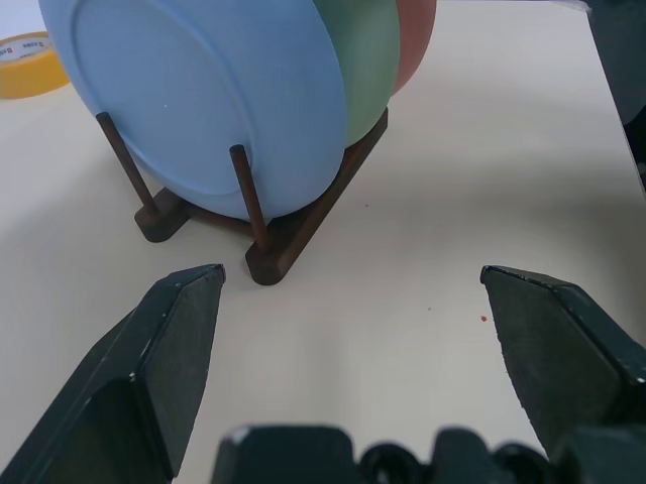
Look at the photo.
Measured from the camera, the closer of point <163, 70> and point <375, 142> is point <163, 70>.
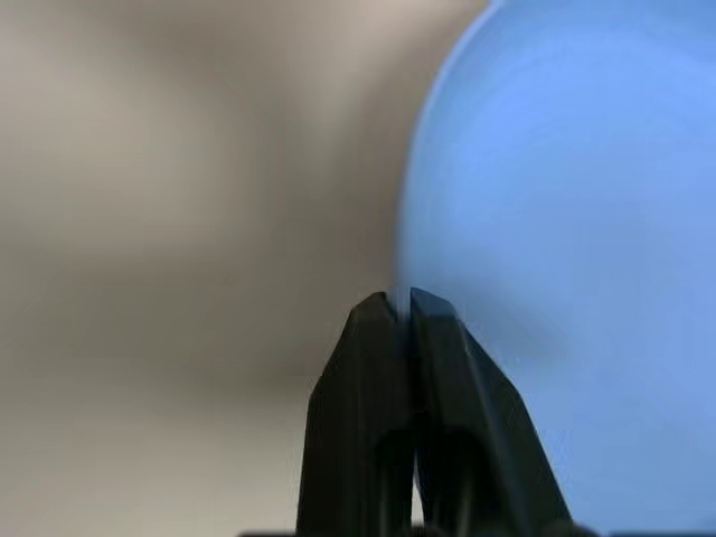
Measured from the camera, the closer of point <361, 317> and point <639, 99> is point <361, 317>.
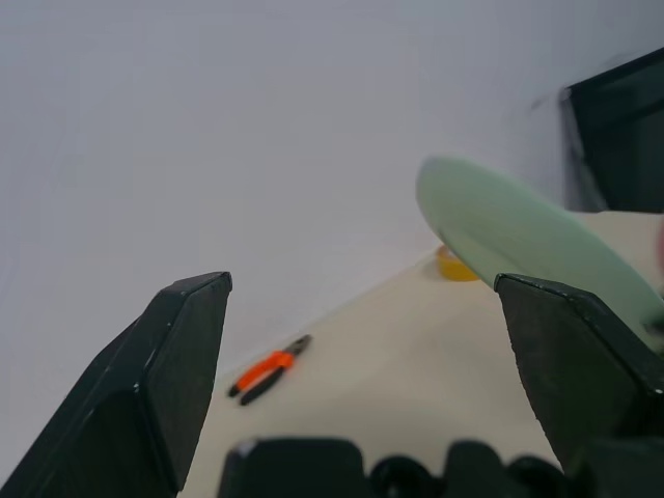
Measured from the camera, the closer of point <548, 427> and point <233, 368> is point <548, 427>.
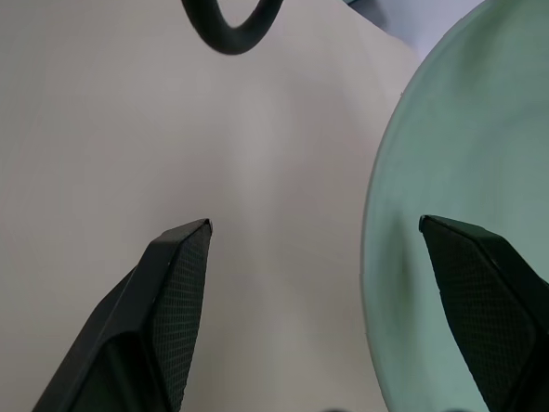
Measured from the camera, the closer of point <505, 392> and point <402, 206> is point <505, 392>.
